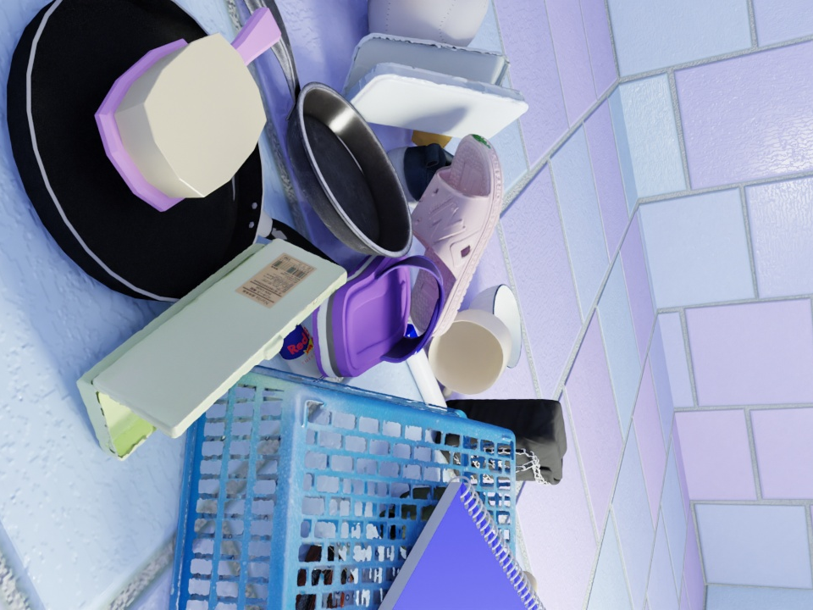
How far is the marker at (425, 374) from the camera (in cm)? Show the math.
Edges: (416, 352), (439, 406)
Physical size parallel to the image plane ≈ 6.9 cm
Apparent size = √((439 − 416)² + (406 − 352)²) = 59 px
Focal length ≈ 780 px
Depth = focal length × physical size ÷ apparent size = 780 × 6.9 ÷ 59 = 91.2 cm
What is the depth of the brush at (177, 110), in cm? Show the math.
Edges: (97, 109), (279, 39)
Physical size parallel to the image plane ≈ 14.2 cm
Apparent size = √((279 − 97)² + (109 − 39)²) = 195 px
Depth = focal length × physical size ÷ apparent size = 780 × 14.2 ÷ 195 = 56.8 cm
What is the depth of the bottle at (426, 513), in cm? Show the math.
Edges: (388, 527), (478, 494)
Physical size parallel to the image plane ≈ 10.7 cm
Apparent size = √((478 − 388)² + (527 − 494)²) = 96 px
Depth = focal length × physical size ÷ apparent size = 780 × 10.7 ÷ 96 = 86.9 cm
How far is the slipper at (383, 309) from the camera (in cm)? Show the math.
Edges: (311, 315), (440, 315)
Physical size parallel to the image plane ≈ 12.8 cm
Apparent size = 440 − 311 = 129 px
Depth = focal length × physical size ÷ apparent size = 780 × 12.8 ÷ 129 = 77.4 cm
